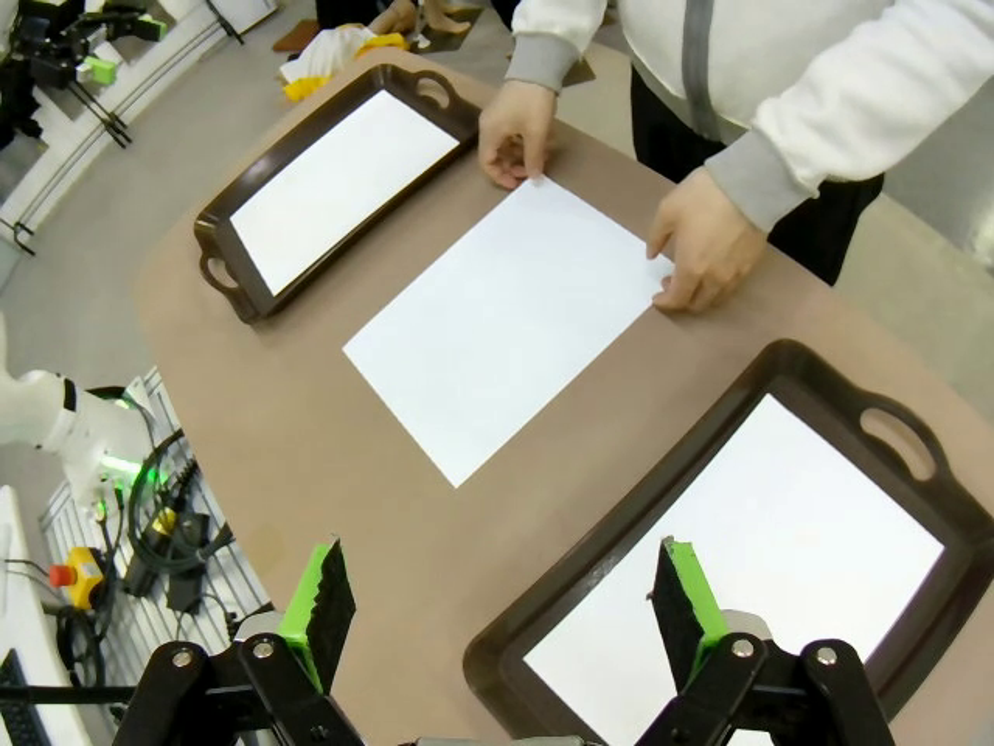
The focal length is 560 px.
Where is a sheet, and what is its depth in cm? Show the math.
Pixel: (499, 325)
Edge pixels: (398, 418), (611, 221)
Size in the image = √((611 - 398)² + (418 - 221)²) = 290 px
True size ≈ 29.4 cm
Depth = focal length · true size / size in the image = 560 · 29.4 / 290 = 56.8 cm
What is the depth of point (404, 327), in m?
0.572
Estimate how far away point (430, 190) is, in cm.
63.8
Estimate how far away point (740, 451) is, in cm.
43.0
